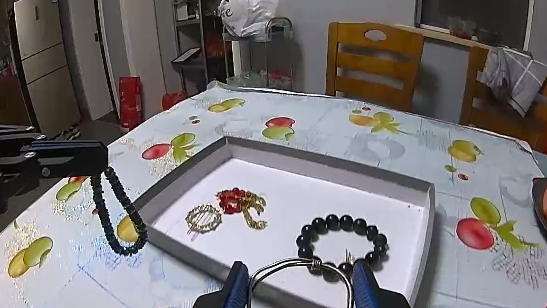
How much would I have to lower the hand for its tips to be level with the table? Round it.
4 in.
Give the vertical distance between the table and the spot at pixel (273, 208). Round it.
0 in.
